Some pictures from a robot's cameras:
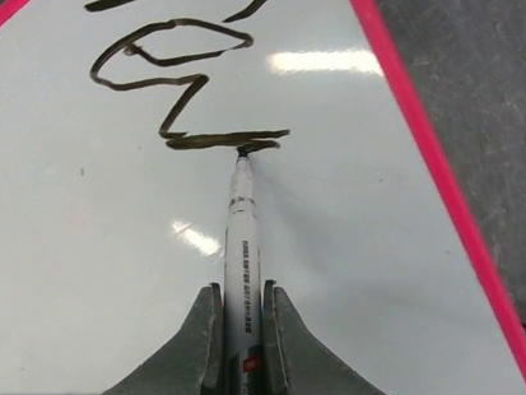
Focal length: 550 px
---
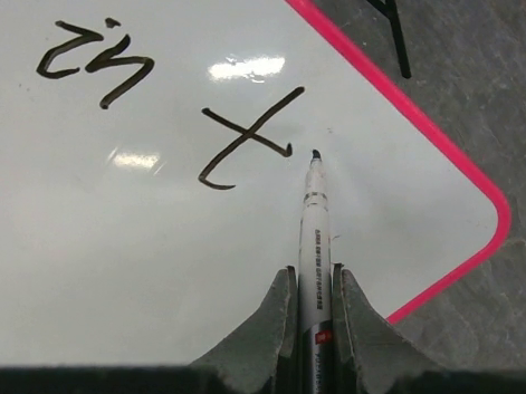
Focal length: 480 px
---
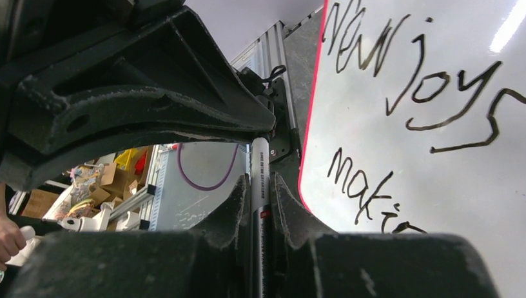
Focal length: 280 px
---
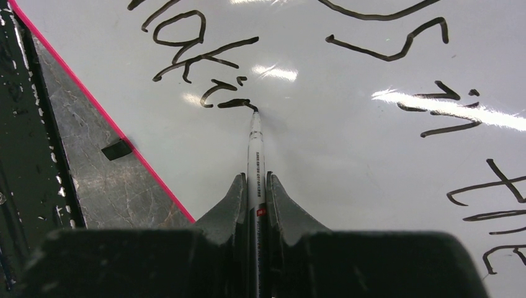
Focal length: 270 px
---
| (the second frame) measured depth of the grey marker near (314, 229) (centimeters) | 15 |
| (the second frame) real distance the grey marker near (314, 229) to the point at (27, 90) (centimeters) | 14 |
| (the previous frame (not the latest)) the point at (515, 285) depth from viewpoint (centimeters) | 15 |
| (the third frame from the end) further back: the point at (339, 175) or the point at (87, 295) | point at (87, 295) |
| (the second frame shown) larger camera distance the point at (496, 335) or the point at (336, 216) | point at (496, 335) |
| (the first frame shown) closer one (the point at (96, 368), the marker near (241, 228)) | marker near (241, 228) |
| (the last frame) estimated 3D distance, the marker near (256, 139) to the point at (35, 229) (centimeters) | 24 |
